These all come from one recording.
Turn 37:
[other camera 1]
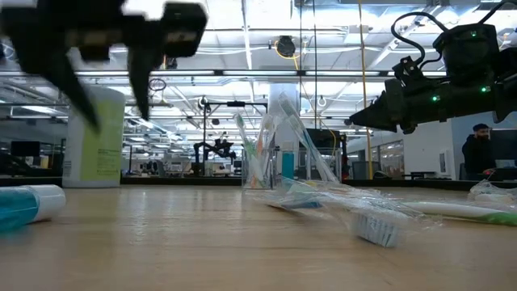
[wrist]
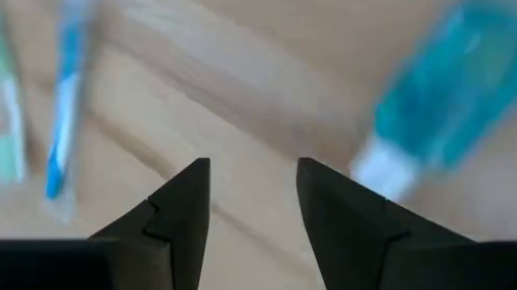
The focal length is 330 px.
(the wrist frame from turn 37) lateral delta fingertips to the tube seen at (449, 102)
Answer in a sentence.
Seen from the wrist camera, the tube seen at (449, 102) is offset from the fingertips by 8.4 cm to the right.
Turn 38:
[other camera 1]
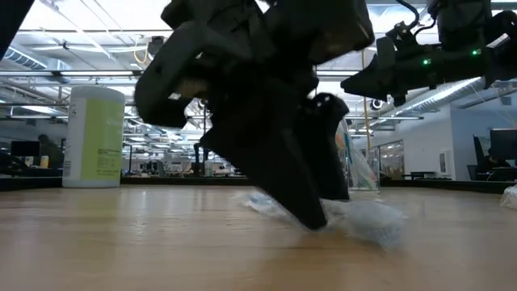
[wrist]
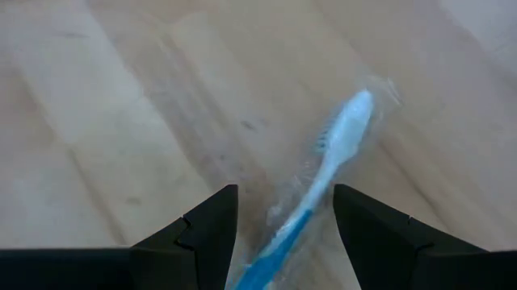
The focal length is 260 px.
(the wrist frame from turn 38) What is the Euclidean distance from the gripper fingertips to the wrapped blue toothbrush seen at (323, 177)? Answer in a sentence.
The Euclidean distance from the gripper fingertips to the wrapped blue toothbrush seen at (323, 177) is 1.8 cm.
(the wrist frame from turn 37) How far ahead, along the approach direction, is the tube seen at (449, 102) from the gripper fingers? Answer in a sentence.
For the fingertips to be even with the tube seen at (449, 102), the arm must advance 3.3 cm.
